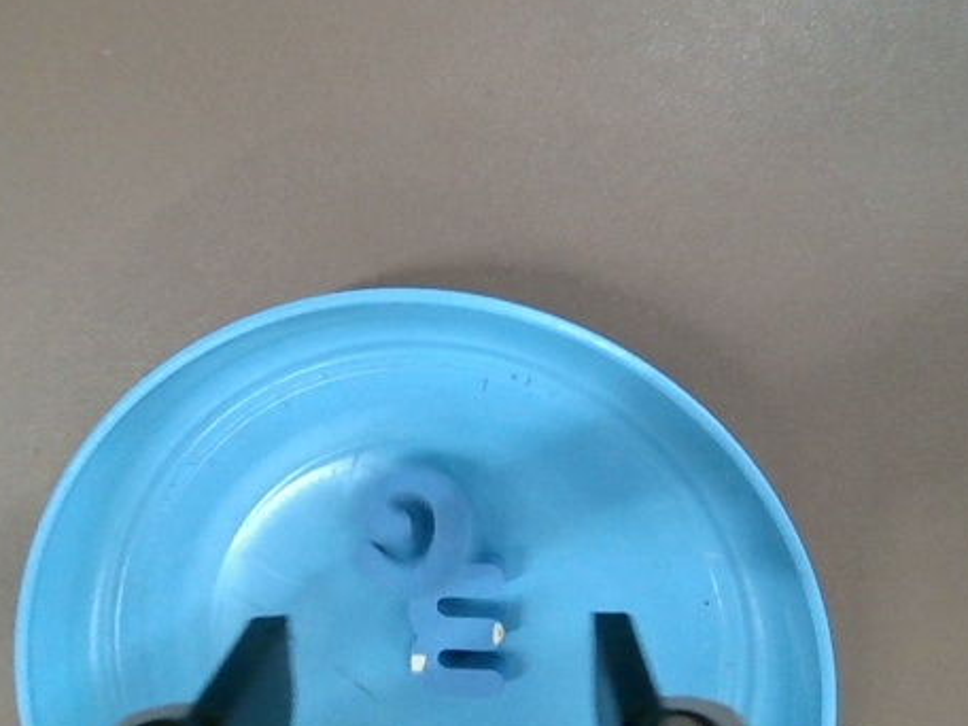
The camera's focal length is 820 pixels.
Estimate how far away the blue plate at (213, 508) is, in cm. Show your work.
Physical span ~ 18.6 cm
Edge pixels: (26, 573), (811, 573)
Span in the image = 811 - 26 = 785 px
Depth = focal length * physical span / span in the image = 820 * 18.6 / 785 = 19.4 cm
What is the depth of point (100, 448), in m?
0.195
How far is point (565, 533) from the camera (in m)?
0.208
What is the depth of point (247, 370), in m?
0.198
